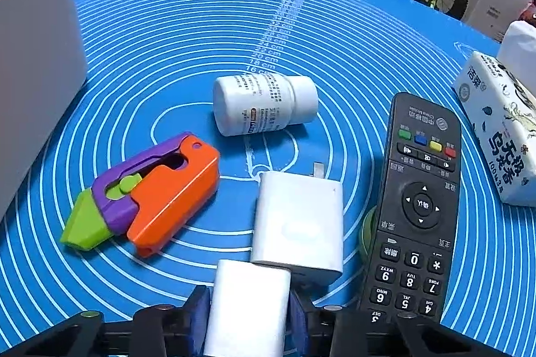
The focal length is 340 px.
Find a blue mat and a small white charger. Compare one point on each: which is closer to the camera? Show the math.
Blue mat: at (184, 34), depth: about 26.6 cm
Small white charger: at (247, 313), depth: about 13.0 cm
Depths: 13.0 < 26.6
Closer to the camera: small white charger
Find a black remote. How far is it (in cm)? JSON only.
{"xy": [417, 211], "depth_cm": 16.0}
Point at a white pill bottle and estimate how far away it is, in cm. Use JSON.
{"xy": [263, 104], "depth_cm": 19.0}
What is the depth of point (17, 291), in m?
0.16
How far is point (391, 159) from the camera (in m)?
0.17
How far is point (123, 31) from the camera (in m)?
0.27
